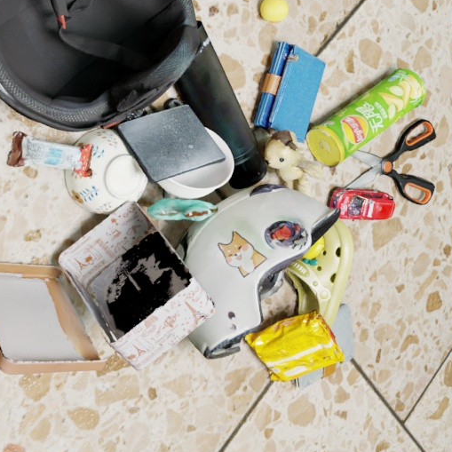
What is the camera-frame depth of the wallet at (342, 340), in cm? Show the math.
Edge pixels: (348, 304), (297, 388)
Actual size across the view ≈ 15.9 cm
Size in the image = √((348 - 297)² + (388 - 304)²) = 98 px
Focal length ≈ 810 px
Depth = focal length · actual size / size in the image = 810 · 15.9 / 98 = 131.4 cm
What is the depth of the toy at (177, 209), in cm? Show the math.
Edge pixels: (147, 208), (215, 211)
Actual size across the view ≈ 8.9 cm
Size in the image = √((215 - 147)² + (211 - 208)²) = 68 px
Depth = focal length · actual size / size in the image = 810 · 8.9 / 68 = 106.0 cm
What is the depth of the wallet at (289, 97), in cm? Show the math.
Edge pixels: (300, 47), (276, 130)
Actual size across the view ≈ 13.0 cm
Size in the image = √((300 - 276)² + (130 - 47)²) = 86 px
Depth = focal length · actual size / size in the image = 810 · 13.0 / 86 = 122.4 cm
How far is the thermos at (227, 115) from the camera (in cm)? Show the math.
Edge pixels: (197, 22), (266, 171)
Actual size across the view ≈ 23.1 cm
Size in the image = √((266 - 197)² + (171 - 22)²) = 164 px
Depth = focal length · actual size / size in the image = 810 · 23.1 / 164 = 114.1 cm
